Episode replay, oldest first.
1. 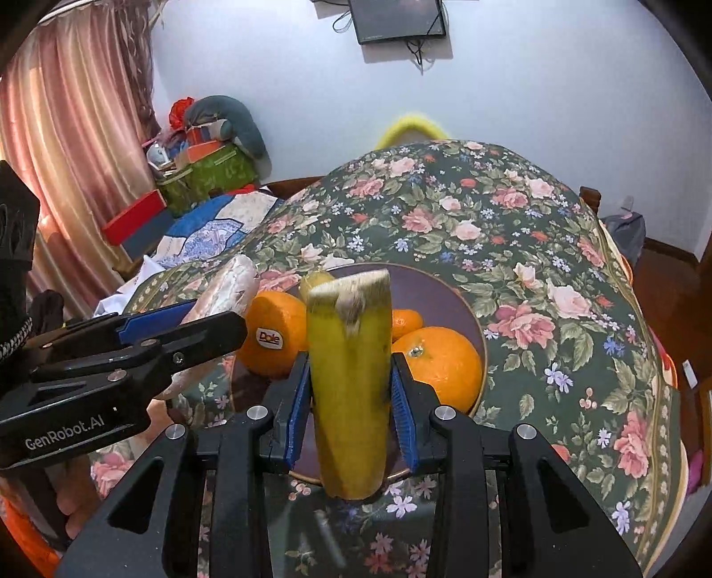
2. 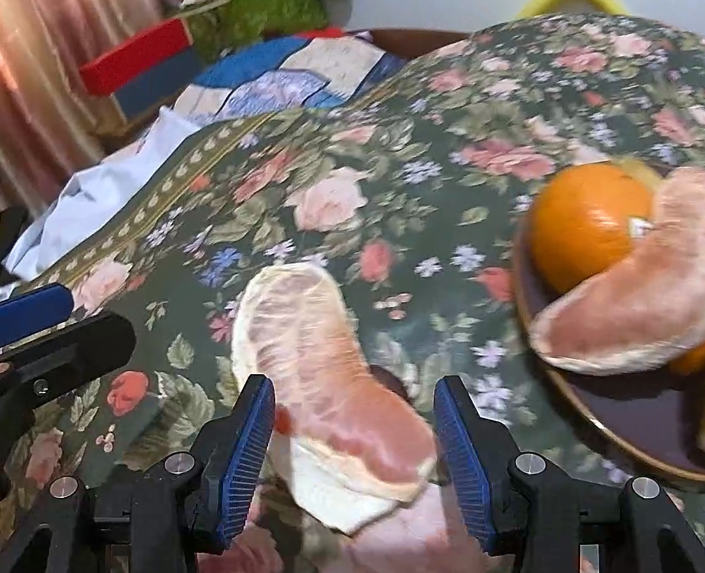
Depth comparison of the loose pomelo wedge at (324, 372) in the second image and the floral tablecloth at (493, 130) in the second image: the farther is the floral tablecloth.
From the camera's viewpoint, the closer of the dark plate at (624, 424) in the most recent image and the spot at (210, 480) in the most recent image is the spot at (210, 480) in the most recent image.
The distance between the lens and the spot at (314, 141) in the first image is 135 cm.
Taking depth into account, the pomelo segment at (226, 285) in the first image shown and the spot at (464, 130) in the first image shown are 135 cm apart.
